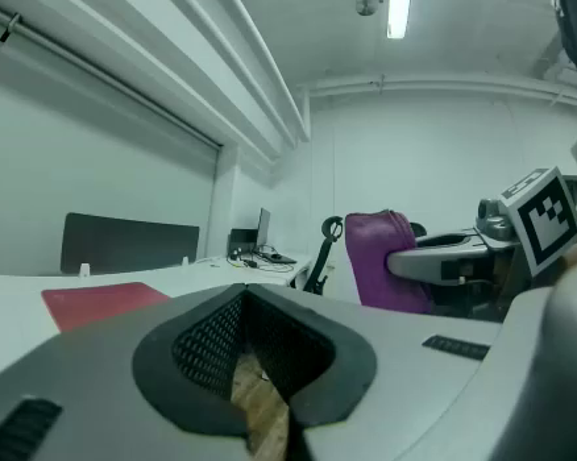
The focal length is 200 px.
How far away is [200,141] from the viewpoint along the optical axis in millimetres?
1434

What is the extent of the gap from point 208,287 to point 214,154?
128.2cm

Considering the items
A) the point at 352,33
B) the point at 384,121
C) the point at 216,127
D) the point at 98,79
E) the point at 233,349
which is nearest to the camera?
the point at 233,349

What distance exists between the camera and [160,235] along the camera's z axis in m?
0.885

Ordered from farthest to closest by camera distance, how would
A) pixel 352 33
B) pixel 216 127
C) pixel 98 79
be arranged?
pixel 352 33 > pixel 216 127 > pixel 98 79

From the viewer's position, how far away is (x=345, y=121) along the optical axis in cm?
244.6

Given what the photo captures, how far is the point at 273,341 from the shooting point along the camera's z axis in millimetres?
94

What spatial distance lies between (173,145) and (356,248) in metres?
1.413

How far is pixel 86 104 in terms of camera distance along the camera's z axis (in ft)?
1.710

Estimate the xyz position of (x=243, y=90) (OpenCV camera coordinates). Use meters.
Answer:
(-0.356, -1.225, 1.432)

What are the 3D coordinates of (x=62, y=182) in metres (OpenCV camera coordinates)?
(-1.006, -0.165, 0.523)

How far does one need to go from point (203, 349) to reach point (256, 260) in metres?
1.658

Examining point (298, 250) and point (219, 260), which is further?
point (298, 250)

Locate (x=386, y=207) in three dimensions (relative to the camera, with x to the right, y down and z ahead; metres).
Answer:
(1.163, -0.238, 2.321)

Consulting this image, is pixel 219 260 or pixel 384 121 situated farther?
pixel 384 121

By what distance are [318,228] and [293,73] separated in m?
2.061

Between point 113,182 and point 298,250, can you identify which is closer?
point 113,182

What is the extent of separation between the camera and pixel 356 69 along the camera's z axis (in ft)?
6.724

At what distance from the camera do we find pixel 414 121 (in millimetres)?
2195

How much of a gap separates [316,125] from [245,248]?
1945 mm

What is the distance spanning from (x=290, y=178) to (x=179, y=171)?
1635 mm

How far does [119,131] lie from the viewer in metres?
0.743

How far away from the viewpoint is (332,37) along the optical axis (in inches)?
61.93
